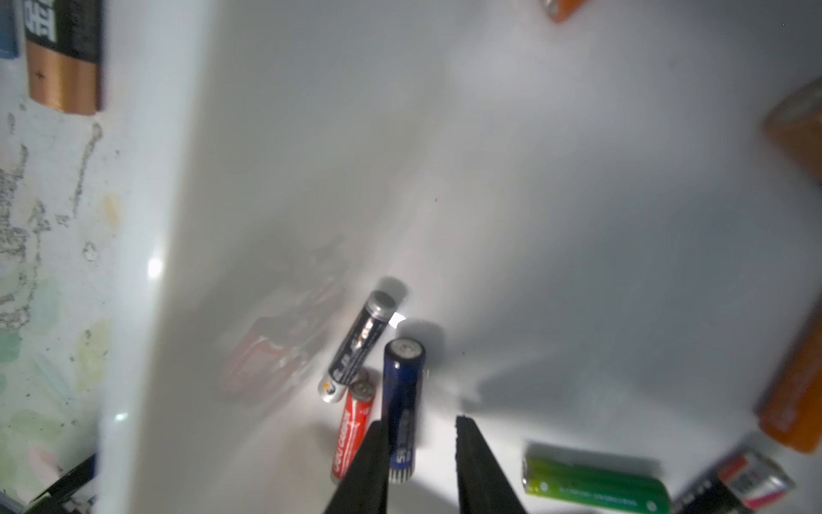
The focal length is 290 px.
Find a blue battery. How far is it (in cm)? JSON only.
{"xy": [403, 363], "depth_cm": 9.2}
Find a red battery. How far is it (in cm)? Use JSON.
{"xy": [361, 389], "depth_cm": 10.3}
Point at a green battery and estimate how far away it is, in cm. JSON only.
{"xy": [592, 486], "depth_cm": 9.6}
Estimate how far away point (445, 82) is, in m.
0.077
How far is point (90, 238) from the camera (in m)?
0.123
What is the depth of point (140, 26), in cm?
9.3
